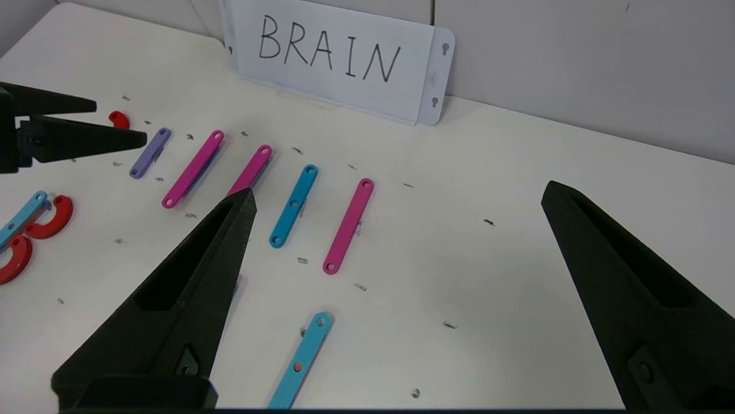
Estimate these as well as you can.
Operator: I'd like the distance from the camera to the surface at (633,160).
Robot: 0.445 m
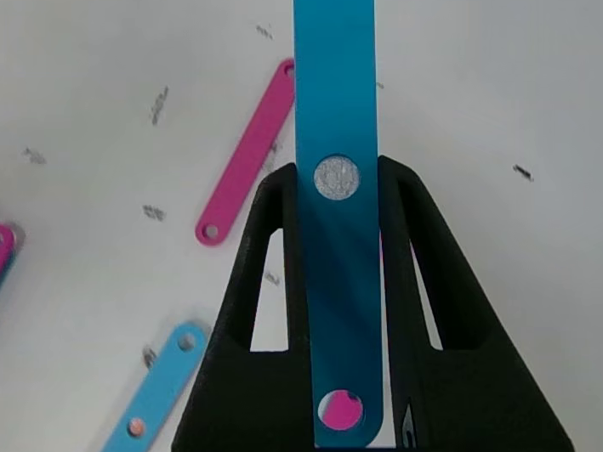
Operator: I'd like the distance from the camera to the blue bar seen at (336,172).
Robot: 0.130 m
